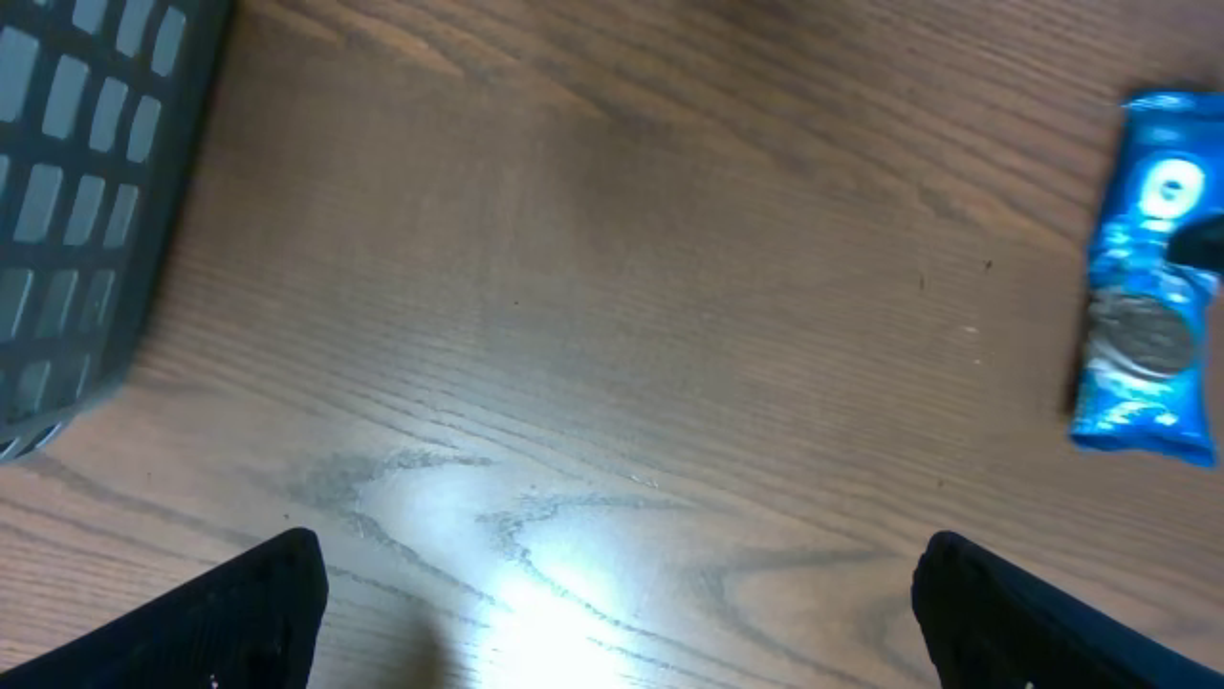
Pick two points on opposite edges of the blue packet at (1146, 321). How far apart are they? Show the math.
Real size ~ 19.1 cm
Opposite edges: (1142, 448), (1156, 92)
Apparent size = sqrt((1156 - 1142)**2 + (448 - 92)**2) = 356 px
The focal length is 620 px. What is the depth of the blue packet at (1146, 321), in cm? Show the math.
Depth = focal length * real size / apparent size = 620 * 19.1 / 356 = 33.3 cm
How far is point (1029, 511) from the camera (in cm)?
34.7
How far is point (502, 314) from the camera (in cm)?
31.5
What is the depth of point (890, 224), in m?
0.327
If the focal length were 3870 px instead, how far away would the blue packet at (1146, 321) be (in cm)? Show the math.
Depth = focal length * real size / apparent size = 3870 * 19.1 / 356 = 207.6 cm
